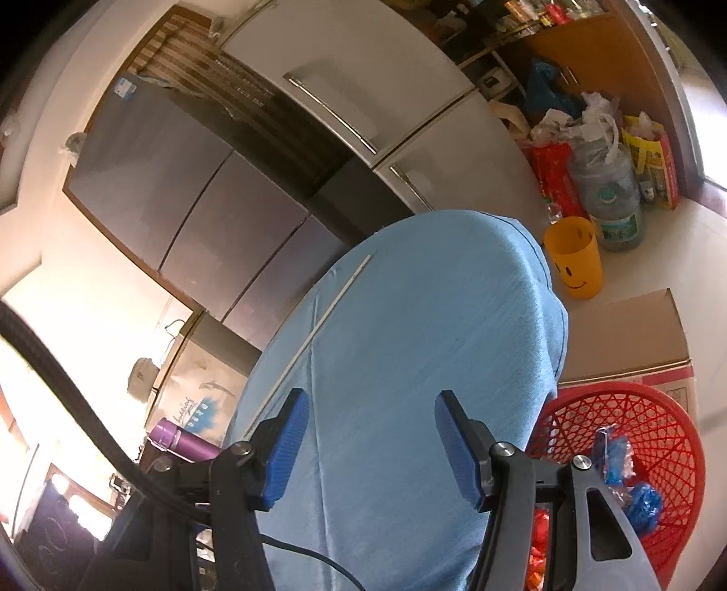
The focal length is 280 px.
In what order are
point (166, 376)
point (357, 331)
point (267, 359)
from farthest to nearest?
point (166, 376)
point (267, 359)
point (357, 331)

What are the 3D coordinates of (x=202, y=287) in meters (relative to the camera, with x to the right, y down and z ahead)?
(-0.627, -0.117, 0.922)

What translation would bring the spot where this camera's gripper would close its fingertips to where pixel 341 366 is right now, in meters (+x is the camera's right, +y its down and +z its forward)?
(-0.047, 0.049, 0.361)

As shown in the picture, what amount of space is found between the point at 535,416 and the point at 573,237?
860mm

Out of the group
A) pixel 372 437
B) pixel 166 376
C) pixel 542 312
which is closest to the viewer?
pixel 542 312

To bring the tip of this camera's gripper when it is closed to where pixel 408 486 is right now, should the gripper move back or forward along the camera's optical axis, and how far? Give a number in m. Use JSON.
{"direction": "forward", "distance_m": 0.119}

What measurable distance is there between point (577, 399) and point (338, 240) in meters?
0.85

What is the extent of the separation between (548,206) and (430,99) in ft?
2.13

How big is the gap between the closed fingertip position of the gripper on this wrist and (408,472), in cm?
18.7

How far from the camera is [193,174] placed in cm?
70.3

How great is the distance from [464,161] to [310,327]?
2.490 ft

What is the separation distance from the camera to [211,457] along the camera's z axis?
1.586 feet

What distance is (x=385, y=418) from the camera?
0.34m

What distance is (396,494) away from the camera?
0.824 feet

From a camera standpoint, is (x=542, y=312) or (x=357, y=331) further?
(x=357, y=331)

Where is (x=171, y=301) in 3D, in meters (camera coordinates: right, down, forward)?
(-1.360, -0.114, 1.593)

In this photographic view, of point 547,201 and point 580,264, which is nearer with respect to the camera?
point 580,264

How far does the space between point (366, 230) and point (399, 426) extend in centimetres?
140.1

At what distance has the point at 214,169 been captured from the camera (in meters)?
0.71

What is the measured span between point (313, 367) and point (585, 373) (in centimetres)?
76.1

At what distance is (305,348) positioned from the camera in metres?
0.65

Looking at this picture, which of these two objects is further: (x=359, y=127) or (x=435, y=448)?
(x=359, y=127)

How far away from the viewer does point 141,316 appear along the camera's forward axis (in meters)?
1.55

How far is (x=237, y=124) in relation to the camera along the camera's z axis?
46.21 inches

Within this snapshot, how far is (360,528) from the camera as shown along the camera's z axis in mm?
248

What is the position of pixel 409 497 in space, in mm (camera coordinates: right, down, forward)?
(42, 181, 238)

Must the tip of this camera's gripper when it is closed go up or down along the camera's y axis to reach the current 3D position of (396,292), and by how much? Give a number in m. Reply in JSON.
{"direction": "up", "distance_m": 0.082}
